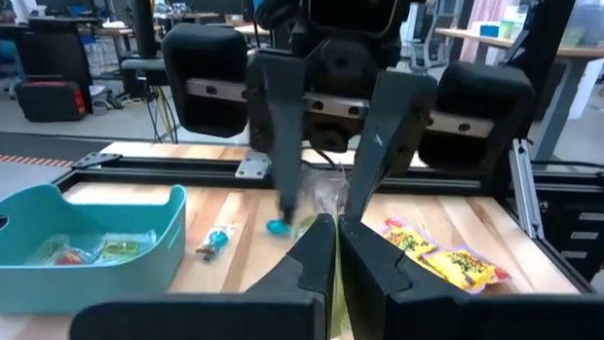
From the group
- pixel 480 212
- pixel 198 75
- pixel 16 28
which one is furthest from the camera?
pixel 16 28

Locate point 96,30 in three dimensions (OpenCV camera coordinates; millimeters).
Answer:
(-2563, -1742, 3964)

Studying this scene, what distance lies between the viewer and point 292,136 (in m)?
0.137

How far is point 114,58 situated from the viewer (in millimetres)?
4349

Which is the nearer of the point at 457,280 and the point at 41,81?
the point at 457,280

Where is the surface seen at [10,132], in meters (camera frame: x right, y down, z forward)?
(-2.823, -0.368, 3.078)

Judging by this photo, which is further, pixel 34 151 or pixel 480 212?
pixel 34 151

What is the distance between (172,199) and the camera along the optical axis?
39.6 cm

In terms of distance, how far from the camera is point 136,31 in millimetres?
843

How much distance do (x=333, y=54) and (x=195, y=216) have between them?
37.1 cm

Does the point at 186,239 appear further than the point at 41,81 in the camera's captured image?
No

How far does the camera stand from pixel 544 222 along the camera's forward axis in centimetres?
53.2

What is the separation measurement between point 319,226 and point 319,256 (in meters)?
0.021

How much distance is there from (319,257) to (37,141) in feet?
12.181

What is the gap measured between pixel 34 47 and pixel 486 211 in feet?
14.823

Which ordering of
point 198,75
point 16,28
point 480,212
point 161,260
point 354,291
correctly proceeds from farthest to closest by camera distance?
point 16,28
point 480,212
point 161,260
point 198,75
point 354,291

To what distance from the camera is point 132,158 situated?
602mm

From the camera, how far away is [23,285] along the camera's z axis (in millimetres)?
281

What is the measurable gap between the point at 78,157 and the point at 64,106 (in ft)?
3.561

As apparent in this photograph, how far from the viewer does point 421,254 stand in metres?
0.389

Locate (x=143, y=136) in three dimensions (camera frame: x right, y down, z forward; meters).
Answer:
(-1.517, -0.317, 3.041)

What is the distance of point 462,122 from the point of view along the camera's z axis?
6.52 inches

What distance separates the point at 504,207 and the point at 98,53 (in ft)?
16.619
